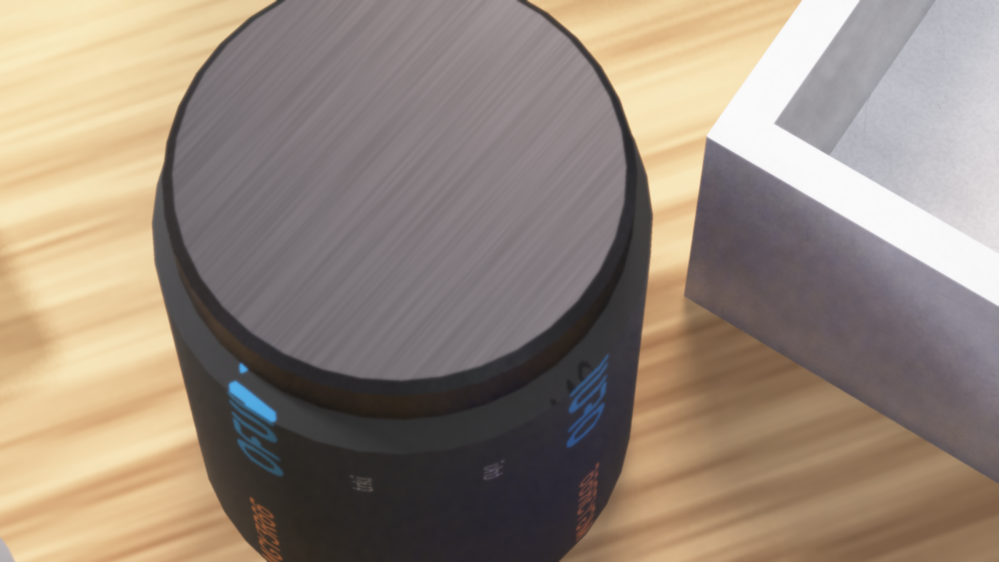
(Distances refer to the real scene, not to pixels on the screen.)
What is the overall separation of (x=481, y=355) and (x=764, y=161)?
8.7 cm

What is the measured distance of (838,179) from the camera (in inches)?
22.39

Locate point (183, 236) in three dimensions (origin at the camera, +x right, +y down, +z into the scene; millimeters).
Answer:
(-54, -8, 519)

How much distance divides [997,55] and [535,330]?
189mm

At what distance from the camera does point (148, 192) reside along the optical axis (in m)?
0.650

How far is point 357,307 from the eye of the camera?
1.684ft

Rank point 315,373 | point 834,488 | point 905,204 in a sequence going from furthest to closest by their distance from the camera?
point 834,488 > point 905,204 > point 315,373

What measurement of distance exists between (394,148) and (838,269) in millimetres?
105

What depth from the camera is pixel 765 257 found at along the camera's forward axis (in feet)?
1.973

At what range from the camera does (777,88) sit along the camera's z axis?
57.6 cm

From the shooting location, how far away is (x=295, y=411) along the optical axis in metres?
0.524

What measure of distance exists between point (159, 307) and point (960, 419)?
0.167m

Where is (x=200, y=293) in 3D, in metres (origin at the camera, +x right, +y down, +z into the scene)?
(-0.050, 0.002, 0.516)

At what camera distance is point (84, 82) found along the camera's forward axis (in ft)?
2.169

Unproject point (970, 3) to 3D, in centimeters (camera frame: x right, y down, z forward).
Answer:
(10.2, -6.0, 66.6)

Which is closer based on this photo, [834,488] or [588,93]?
[588,93]

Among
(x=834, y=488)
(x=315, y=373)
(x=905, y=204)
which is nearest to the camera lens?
(x=315, y=373)

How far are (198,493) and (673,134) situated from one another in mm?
128

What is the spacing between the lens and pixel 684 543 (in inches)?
24.36

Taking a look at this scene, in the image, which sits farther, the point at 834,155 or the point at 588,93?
the point at 834,155

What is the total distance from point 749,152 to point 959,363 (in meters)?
0.060

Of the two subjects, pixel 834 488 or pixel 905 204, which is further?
pixel 834 488

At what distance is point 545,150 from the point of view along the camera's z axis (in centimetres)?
52.5
